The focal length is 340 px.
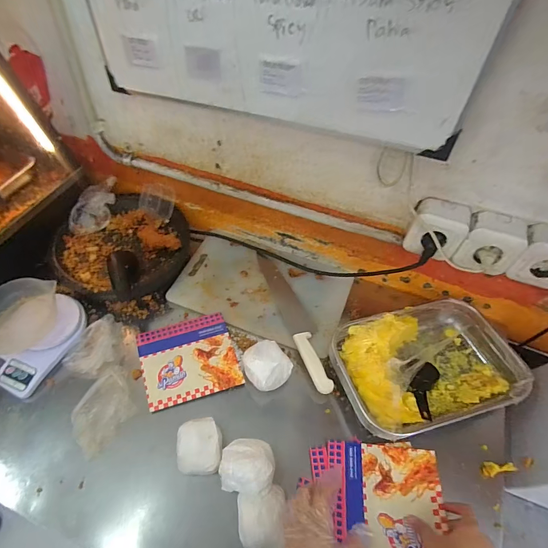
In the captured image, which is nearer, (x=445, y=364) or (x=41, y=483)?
(x=41, y=483)

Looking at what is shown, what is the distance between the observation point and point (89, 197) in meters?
0.774

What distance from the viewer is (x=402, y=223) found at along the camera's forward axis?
0.669 meters

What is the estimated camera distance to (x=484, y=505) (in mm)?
511

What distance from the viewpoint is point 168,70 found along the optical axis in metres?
0.620

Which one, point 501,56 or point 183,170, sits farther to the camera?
point 183,170

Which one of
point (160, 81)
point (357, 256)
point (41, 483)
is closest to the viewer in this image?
point (41, 483)

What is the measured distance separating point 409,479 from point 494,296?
0.408 m

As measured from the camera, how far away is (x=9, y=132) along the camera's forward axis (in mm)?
652

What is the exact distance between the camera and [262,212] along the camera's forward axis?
2.549 feet

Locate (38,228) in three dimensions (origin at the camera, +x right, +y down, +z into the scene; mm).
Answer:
(-523, -95, 736)

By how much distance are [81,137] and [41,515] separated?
2.583ft

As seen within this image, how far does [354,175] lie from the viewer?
64.0cm

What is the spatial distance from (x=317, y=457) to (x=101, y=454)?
0.351 m

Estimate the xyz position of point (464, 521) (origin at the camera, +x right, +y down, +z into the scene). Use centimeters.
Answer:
(24.2, 31.9, 42.3)

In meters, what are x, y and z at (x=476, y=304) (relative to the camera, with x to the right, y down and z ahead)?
(0.400, 0.071, 0.734)

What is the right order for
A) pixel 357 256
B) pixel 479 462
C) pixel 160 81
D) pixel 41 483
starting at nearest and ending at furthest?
1. pixel 41 483
2. pixel 479 462
3. pixel 160 81
4. pixel 357 256

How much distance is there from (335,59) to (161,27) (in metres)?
0.281

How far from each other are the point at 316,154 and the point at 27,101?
1.745 feet

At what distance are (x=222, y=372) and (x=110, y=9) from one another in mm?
618

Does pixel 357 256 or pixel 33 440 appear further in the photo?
pixel 357 256

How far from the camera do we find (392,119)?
53.7 centimetres

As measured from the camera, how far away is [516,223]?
1.970 feet
